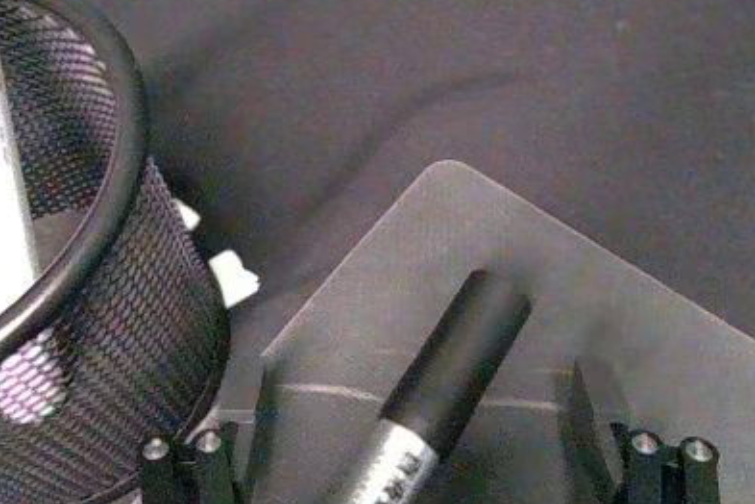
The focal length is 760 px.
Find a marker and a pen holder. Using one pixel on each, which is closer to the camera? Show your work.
Marker: at (429, 406), depth: about 17.8 cm
Pen holder: at (104, 316), depth: about 13.1 cm
Comparison: 13.1 < 17.8
Answer: pen holder
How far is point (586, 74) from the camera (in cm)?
26.2
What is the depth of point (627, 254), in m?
0.220
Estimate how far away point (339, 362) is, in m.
0.201
